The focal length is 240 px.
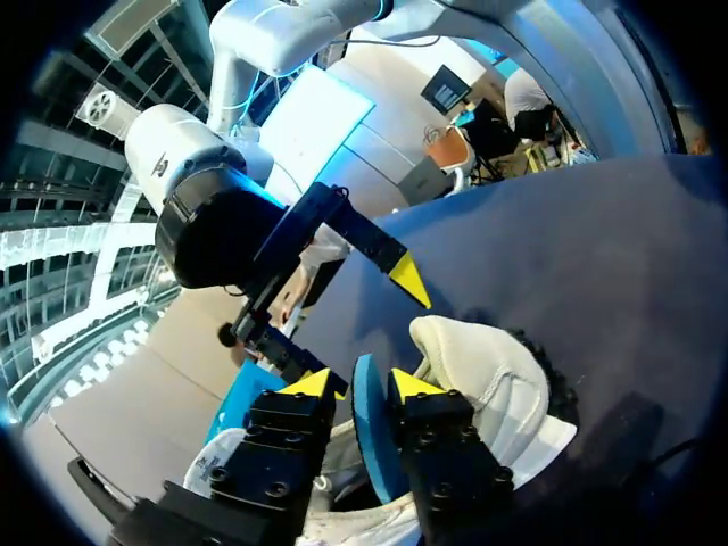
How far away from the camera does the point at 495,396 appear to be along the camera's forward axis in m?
0.074

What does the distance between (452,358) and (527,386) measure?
1.72 inches

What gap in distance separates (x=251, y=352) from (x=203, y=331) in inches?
32.17

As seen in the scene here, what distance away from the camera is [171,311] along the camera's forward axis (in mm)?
2040

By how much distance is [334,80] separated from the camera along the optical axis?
1.343 m

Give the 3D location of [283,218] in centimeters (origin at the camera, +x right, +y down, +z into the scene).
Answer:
(-5.2, -3.9, 15.0)

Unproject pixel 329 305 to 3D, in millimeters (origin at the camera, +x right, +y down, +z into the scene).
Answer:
(-107, 88, 777)

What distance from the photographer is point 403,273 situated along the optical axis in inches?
5.83

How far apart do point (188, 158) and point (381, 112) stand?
227.6 centimetres

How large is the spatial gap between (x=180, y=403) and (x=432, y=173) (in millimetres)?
2757

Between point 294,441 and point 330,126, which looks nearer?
point 294,441

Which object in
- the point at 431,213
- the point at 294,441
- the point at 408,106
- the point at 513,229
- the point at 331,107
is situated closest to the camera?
the point at 294,441

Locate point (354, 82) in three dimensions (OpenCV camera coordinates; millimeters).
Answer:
(-77, -1903, 1763)

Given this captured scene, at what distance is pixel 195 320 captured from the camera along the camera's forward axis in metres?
2.180

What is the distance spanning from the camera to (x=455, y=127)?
1411 mm

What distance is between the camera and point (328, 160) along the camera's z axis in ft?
5.641

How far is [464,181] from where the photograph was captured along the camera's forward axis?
4.304ft

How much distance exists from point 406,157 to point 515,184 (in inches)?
73.24

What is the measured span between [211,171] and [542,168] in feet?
6.526

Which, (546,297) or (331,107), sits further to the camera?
(331,107)

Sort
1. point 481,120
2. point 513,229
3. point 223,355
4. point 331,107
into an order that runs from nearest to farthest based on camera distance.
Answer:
point 513,229 → point 331,107 → point 481,120 → point 223,355

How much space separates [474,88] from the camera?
1670 mm

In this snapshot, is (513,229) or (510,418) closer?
(510,418)
